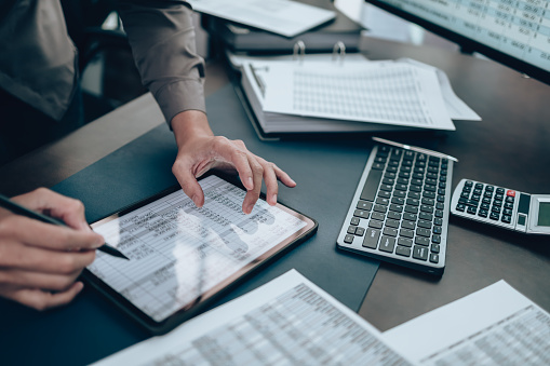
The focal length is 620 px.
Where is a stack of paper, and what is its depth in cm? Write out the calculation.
Position in the image: (350, 95)
Opposite edges: (244, 91), (480, 119)
Size in pixels = √((480 − 244)² + (119 − 91)²) = 238 px
Actual size ≈ 31.0 cm
Depth = focal length × actual size / size in pixels = 620 × 31.0 / 238 = 80.8 cm
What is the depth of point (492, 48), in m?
0.788
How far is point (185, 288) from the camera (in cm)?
52.2
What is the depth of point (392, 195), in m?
0.655
